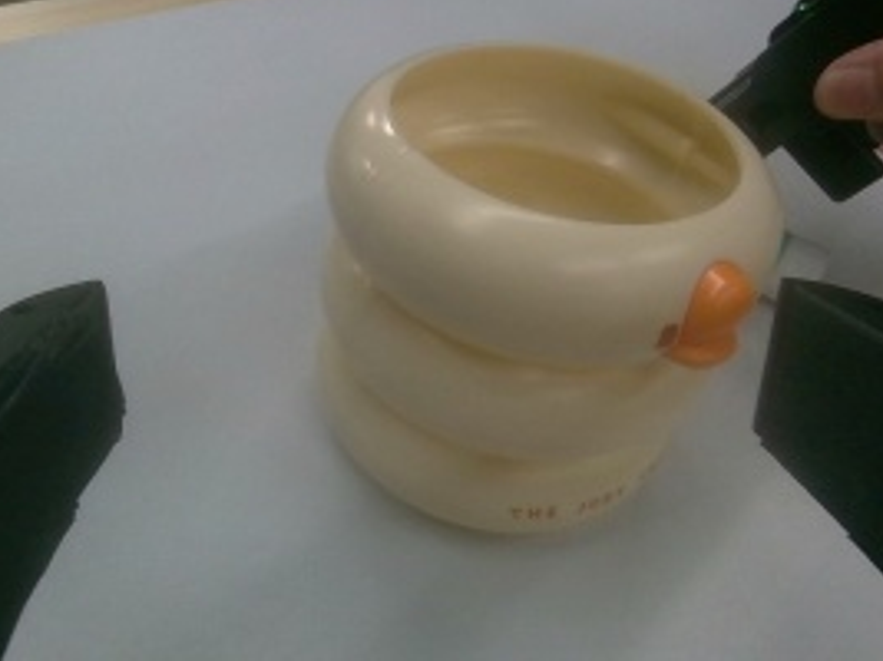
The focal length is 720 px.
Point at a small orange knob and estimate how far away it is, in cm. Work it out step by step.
Location: (725, 295)
Opposite edges: (686, 364), (743, 271)
Span in pixels = √((743 − 686)² + (364 − 271)²) = 109 px
True span ≈ 2.0 cm
Depth = focal length × true span / span in pixels = 720 × 2.0 / 109 = 13.2 cm
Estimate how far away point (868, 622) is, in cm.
18.2
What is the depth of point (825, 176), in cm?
22.4
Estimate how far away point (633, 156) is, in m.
0.20
